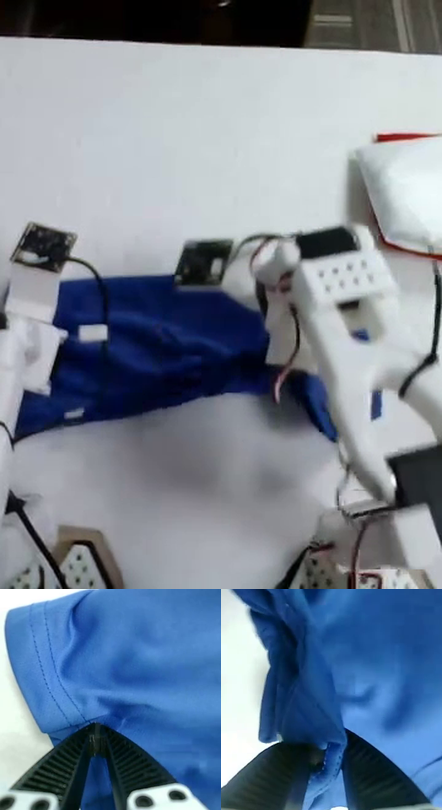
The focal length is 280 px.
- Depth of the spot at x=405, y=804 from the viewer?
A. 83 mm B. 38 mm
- A. 83 mm
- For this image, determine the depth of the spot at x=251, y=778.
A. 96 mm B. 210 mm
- A. 96 mm
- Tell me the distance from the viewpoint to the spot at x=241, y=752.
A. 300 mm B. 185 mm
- B. 185 mm
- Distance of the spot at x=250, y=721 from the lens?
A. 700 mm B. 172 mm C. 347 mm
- B. 172 mm
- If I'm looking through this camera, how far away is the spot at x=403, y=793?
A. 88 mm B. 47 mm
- A. 88 mm
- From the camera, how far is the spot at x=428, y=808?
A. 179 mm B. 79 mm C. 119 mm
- B. 79 mm
